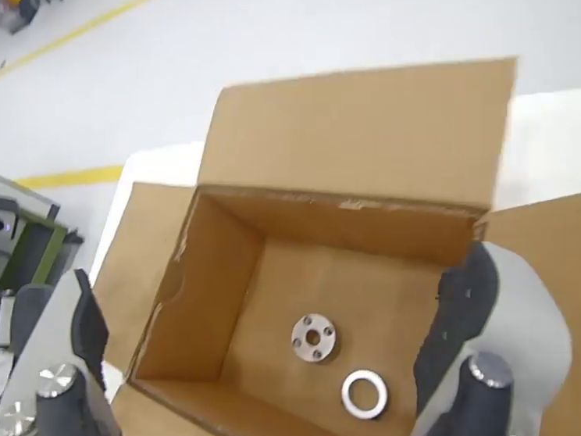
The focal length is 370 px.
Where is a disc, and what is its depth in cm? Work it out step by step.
Position in the image: (315, 339)
Edge pixels: (308, 361), (320, 314)
Apparent size = sqrt((320 - 308)^2 + (361 - 314)^2) = 49 px
Actual size ≈ 5.8 cm
Distance from the camera = focal length * actual size / apparent size = 370 * 5.8 / 49 = 43.8 cm
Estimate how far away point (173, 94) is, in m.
1.997
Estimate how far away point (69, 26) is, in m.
3.120
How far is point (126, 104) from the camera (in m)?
2.190
